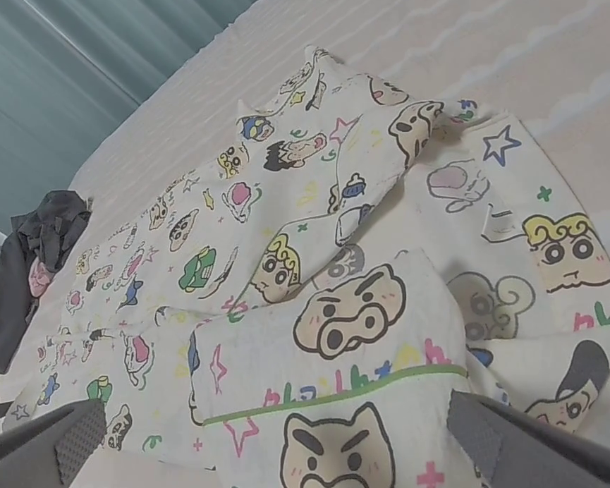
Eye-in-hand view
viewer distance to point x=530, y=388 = 11.7 cm.
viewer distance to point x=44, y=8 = 120.1 cm.
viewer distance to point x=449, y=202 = 18.6 cm.
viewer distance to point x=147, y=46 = 142.3 cm.
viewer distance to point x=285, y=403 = 14.1 cm.
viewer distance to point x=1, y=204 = 191.8 cm.
